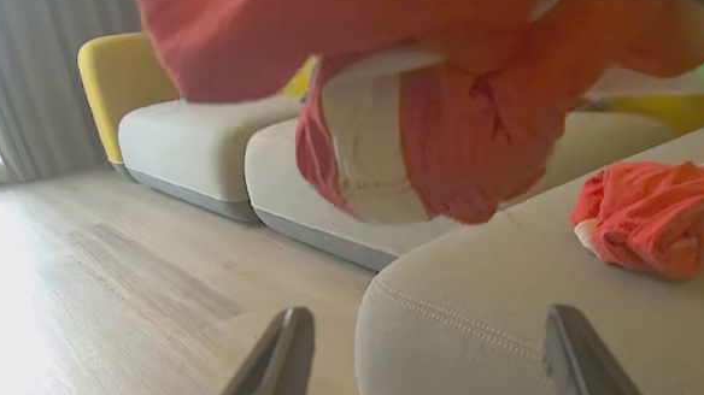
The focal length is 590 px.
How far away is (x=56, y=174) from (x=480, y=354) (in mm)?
3197

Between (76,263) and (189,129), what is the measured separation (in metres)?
0.543

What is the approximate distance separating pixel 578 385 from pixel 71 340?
1509 millimetres

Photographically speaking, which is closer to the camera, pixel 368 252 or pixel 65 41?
pixel 368 252

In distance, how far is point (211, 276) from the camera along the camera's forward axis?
163.3cm

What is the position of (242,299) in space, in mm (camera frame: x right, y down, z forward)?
(-260, 248, 1465)

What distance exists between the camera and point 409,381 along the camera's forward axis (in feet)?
2.068

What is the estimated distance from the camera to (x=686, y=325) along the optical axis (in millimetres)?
438

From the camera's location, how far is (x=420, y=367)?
2.001 ft

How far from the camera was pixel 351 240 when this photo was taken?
4.648ft

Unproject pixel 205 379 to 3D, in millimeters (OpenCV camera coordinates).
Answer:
(-277, 350, 1151)

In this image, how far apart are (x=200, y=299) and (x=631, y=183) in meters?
1.182

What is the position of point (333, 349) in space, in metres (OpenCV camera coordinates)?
(-0.037, 0.303, 1.169)

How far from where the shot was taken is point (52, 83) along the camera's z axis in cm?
331.0

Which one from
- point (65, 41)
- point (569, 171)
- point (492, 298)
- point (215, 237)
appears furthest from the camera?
point (65, 41)

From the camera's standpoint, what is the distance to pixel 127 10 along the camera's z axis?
347.5cm

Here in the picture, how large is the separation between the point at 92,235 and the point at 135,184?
0.652m

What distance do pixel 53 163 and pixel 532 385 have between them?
10.942 feet

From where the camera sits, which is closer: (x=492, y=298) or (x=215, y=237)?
(x=492, y=298)

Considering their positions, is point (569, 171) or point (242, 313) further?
point (242, 313)

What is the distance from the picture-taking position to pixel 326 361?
112.2 centimetres

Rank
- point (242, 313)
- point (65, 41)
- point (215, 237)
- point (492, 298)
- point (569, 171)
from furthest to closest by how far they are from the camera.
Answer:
point (65, 41) > point (215, 237) > point (242, 313) > point (569, 171) > point (492, 298)

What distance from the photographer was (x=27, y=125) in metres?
3.259
